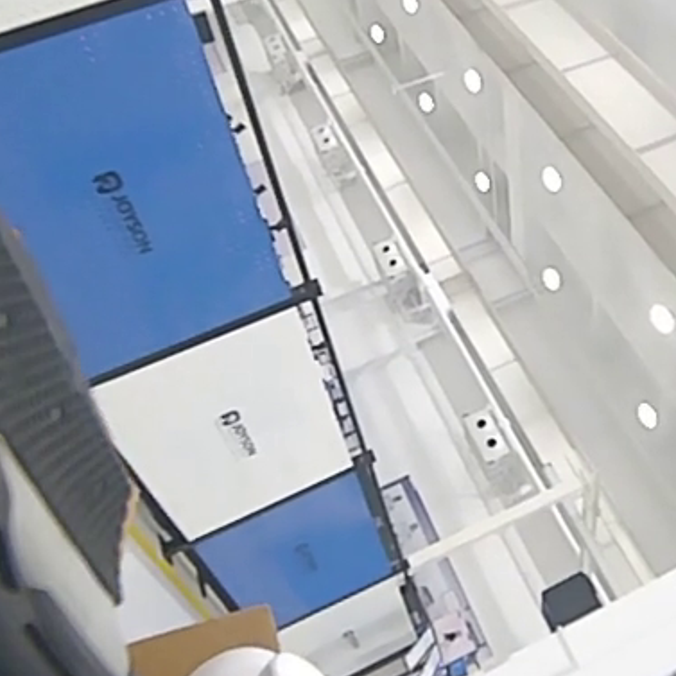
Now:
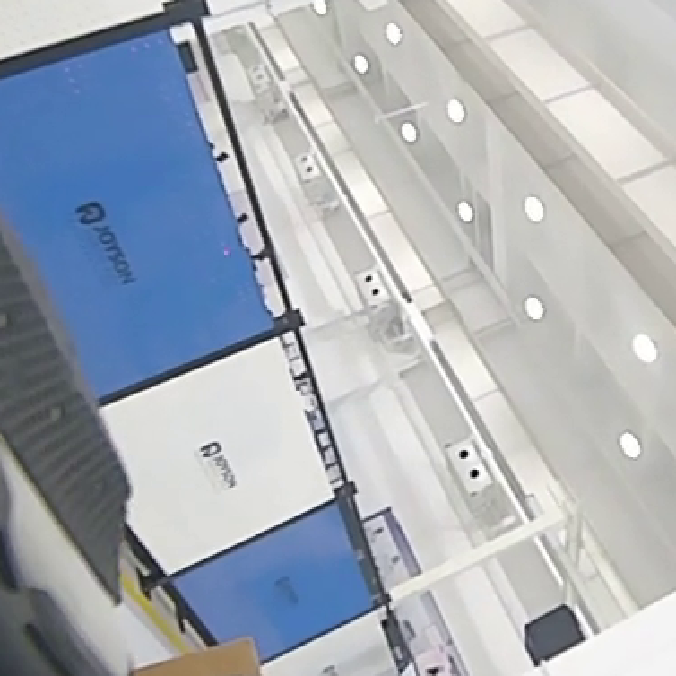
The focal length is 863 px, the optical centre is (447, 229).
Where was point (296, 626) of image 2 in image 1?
[315, 591]
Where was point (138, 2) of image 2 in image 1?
out of view
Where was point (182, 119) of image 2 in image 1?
[198, 89]
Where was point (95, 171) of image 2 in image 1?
[113, 140]
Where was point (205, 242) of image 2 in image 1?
[222, 212]
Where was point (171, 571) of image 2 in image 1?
[192, 536]
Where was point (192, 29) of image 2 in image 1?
out of view
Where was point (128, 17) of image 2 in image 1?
out of view
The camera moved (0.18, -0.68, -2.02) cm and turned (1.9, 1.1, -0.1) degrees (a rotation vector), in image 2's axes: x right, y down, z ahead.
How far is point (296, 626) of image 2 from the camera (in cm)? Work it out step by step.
Same point in image 1: (315, 591)
Lens distortion: too large to triangulate
Estimated depth ≈ 528.1 cm
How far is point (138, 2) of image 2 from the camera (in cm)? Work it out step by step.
Same point in image 1: out of view, so can't triangulate
Estimated depth ≈ 247.9 cm
